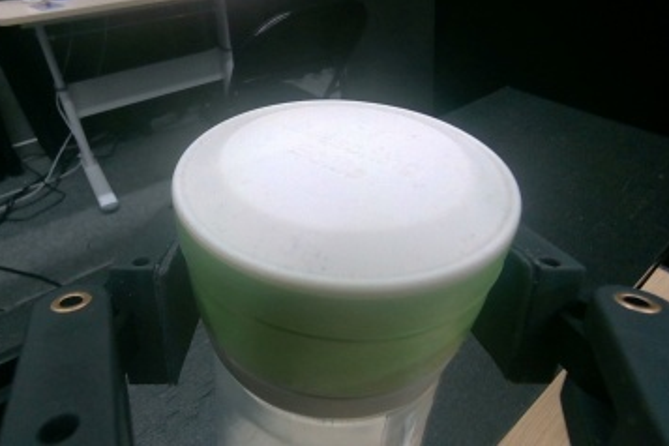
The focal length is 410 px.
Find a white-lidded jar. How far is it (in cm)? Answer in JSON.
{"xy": [347, 203], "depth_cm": 6.8}
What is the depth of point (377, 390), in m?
0.070
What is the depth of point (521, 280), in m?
0.078
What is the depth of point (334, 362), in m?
0.065
